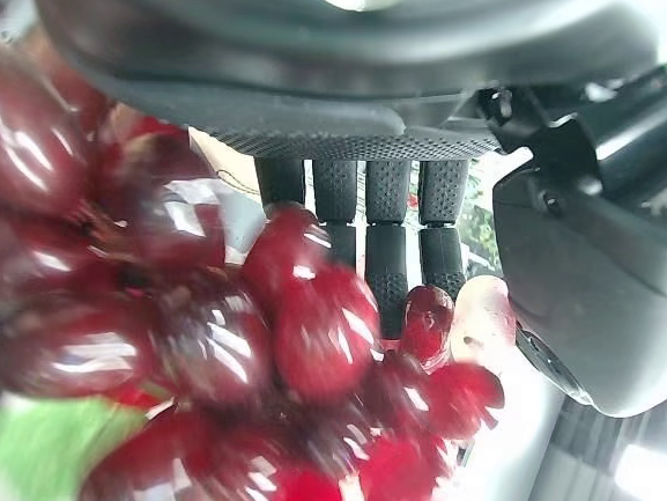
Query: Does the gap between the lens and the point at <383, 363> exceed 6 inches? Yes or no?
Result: No
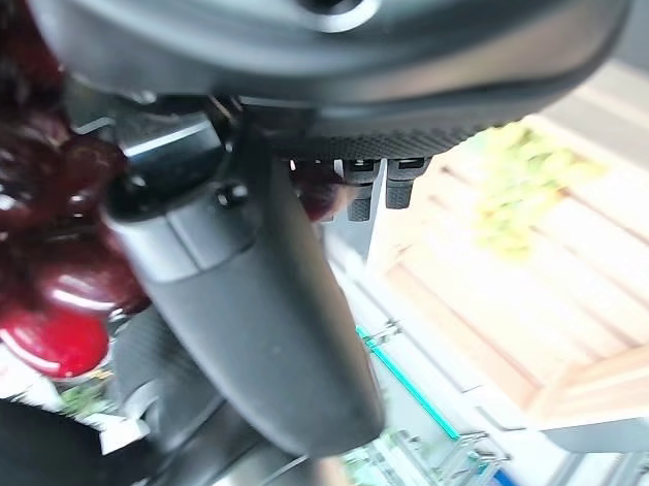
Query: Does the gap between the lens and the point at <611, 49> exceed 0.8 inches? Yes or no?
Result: Yes
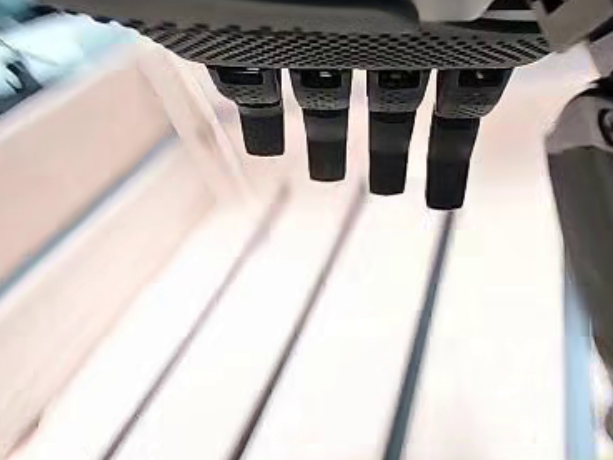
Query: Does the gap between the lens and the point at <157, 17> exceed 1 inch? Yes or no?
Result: Yes
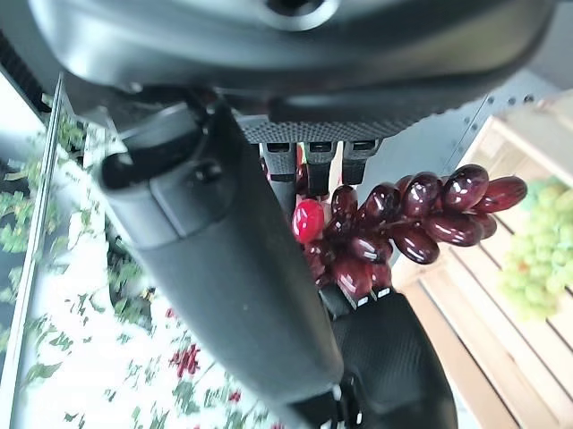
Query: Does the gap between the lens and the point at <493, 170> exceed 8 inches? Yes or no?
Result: Yes
